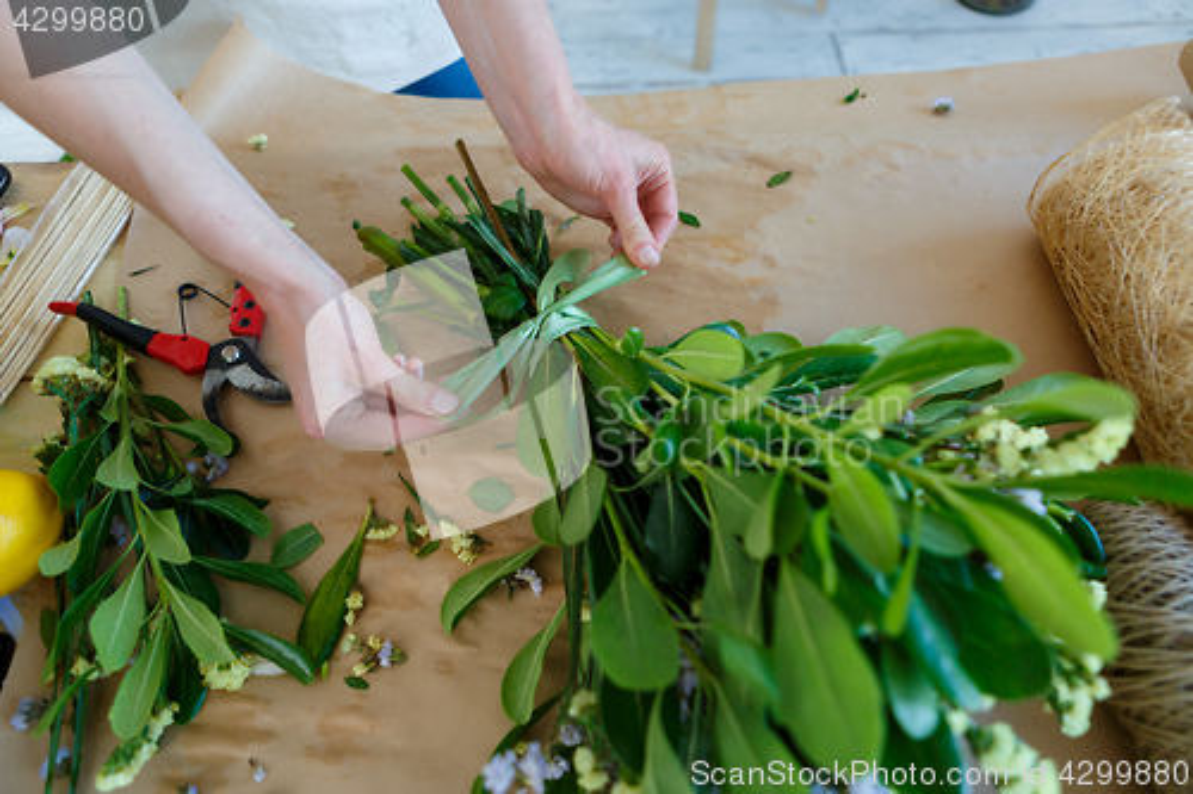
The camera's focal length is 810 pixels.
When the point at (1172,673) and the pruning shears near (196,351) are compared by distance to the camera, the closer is the point at (1172,673).
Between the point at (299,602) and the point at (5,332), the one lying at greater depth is the point at (5,332).
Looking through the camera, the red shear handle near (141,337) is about 632 mm away.
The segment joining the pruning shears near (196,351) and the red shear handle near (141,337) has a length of 42 mm.
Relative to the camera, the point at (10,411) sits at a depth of 655 mm.
